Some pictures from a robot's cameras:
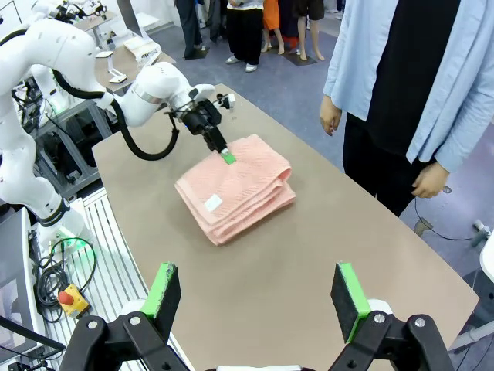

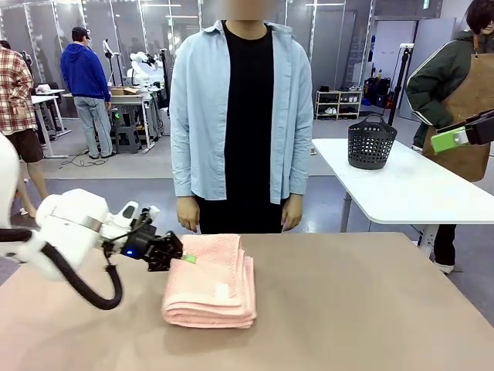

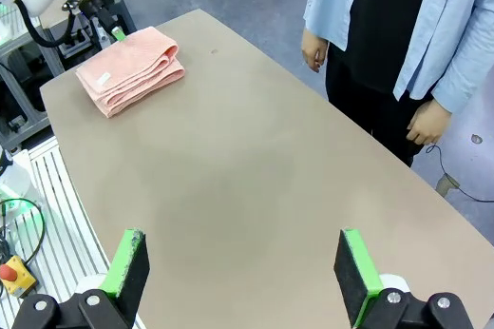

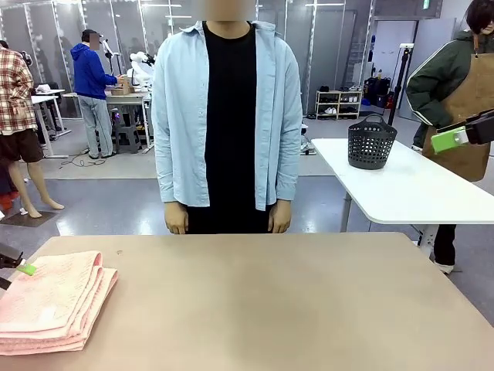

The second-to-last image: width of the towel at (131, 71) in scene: 0.270 m
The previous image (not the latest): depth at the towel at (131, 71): 0.843 m
